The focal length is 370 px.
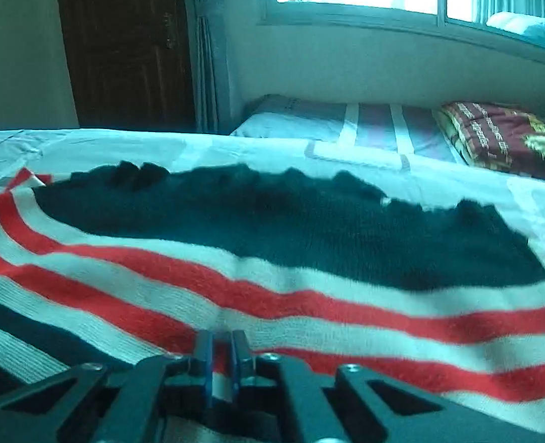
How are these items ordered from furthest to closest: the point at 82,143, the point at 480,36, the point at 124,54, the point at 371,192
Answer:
the point at 124,54 > the point at 480,36 > the point at 82,143 > the point at 371,192

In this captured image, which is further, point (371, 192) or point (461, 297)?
point (371, 192)

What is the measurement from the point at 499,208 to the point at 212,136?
31.8 centimetres

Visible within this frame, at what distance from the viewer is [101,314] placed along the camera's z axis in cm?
14.7

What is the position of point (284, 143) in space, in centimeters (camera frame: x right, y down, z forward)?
(1.4, -8.7, 41.2)

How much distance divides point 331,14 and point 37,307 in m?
1.810

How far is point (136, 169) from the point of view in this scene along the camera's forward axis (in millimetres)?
310

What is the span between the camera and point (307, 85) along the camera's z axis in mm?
1763

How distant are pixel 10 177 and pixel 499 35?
1992mm

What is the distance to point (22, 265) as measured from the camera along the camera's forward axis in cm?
17.9

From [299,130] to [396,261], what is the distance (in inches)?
46.19

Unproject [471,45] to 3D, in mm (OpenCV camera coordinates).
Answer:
(983, -863, 1487)

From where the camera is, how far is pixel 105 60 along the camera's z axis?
1882 mm

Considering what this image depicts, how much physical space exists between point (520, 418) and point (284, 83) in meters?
1.826

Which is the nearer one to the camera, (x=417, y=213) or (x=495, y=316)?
(x=495, y=316)

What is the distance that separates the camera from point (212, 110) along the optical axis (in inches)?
69.38

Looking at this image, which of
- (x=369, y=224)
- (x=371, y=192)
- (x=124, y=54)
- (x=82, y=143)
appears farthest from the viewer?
(x=124, y=54)

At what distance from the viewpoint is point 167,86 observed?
190.8 centimetres

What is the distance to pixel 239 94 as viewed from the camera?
5.902ft

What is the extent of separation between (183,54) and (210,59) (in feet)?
0.843

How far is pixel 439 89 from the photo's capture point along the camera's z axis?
161.9 cm

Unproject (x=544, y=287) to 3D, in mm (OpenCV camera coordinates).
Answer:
(174, 35, 188)

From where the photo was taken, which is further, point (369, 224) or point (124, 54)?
point (124, 54)
